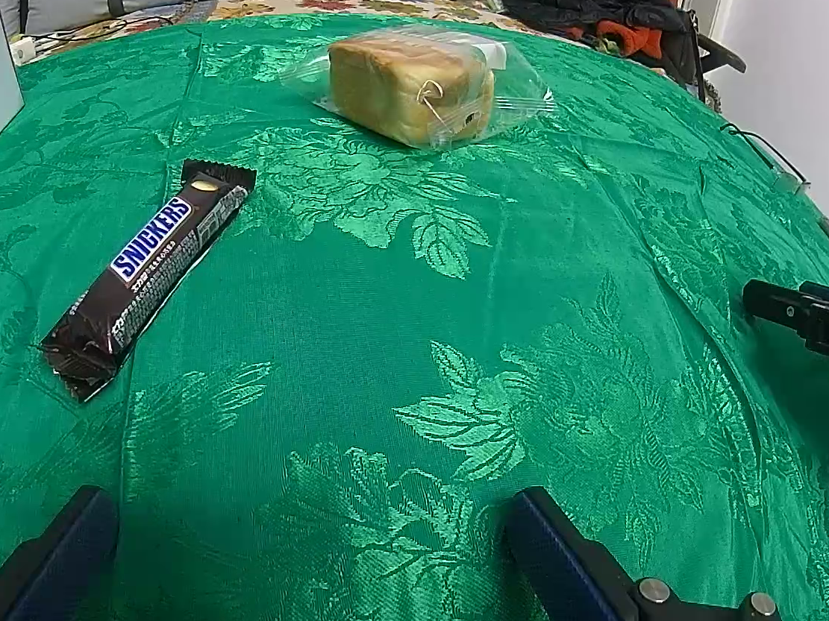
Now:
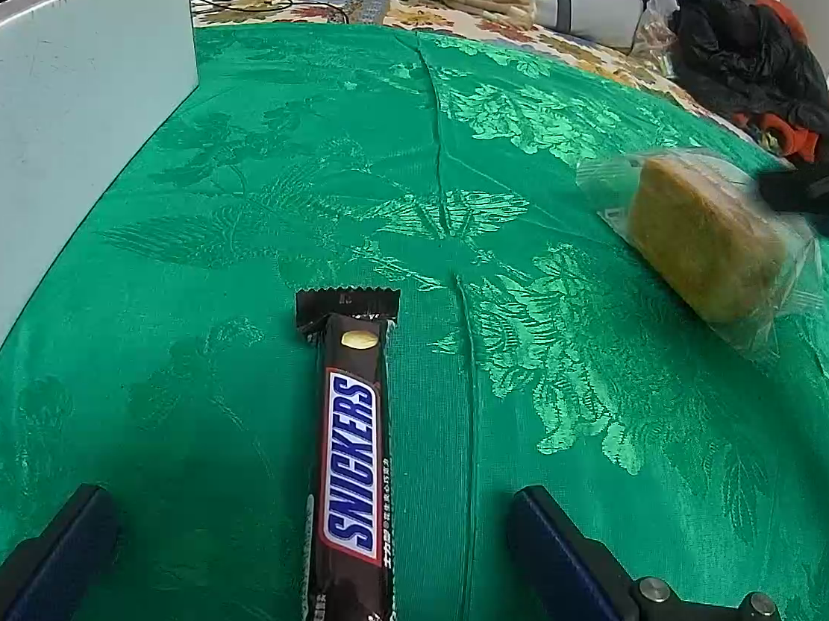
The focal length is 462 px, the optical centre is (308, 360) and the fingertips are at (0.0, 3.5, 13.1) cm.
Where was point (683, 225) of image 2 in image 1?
[361, 78]
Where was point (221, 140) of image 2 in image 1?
[33, 136]
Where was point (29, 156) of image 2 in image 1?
out of view
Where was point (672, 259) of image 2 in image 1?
[364, 108]
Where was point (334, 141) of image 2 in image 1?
[109, 114]
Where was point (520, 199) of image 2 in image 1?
[242, 110]
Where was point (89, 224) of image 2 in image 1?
out of view
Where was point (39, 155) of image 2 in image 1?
out of view
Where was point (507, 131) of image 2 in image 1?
[254, 72]
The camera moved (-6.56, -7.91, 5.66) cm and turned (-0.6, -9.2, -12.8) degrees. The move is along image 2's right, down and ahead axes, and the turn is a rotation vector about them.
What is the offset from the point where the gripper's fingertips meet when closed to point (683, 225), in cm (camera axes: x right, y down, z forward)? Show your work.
Match in image 1: (361, 78)
Lens distortion: too large to triangulate
Estimated depth ~ 14.0 cm
Right of the camera ~ 15.7 cm
Down from the camera ~ -5.7 cm
Offset = (right, down, depth) - fingertips = (15.7, -5.7, 14.0) - (0.0, 3.5, 13.1) = (15.7, -9.2, 0.9) cm
Is that point where the fingertips would close? no
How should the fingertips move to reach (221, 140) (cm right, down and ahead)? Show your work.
Match in image 1: (33, 136)
Lens distortion: too large to triangulate
Estimated depth ~ 22.2 cm
Right of the camera ~ -4.6 cm
Down from the camera ~ -11.7 cm
Offset = (right, down, depth) - fingertips = (-4.6, -11.7, 22.2) - (0.0, 3.5, 13.1) = (-4.6, -15.2, 9.1) cm
Is that point where the fingertips would close? no
